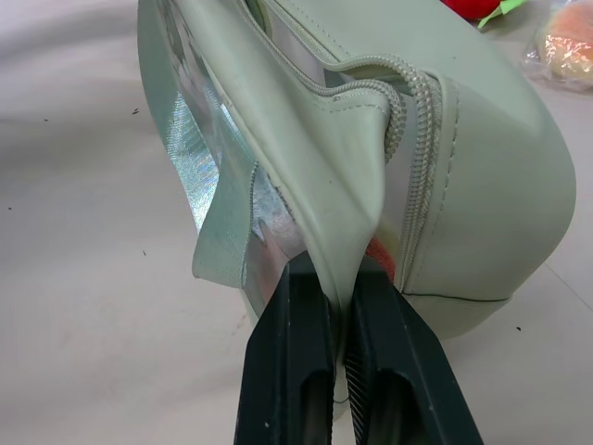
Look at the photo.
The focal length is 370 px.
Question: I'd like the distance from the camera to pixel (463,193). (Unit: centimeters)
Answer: 8.8 centimeters.

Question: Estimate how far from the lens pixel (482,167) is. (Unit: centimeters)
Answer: 8.7 centimeters.

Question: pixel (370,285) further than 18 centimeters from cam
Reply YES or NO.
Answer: NO.

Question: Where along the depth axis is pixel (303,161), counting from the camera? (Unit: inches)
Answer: 3.0 inches.

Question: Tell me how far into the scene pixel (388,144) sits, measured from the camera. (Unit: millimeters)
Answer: 82 millimeters.

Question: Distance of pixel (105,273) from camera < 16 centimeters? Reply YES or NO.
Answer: NO.

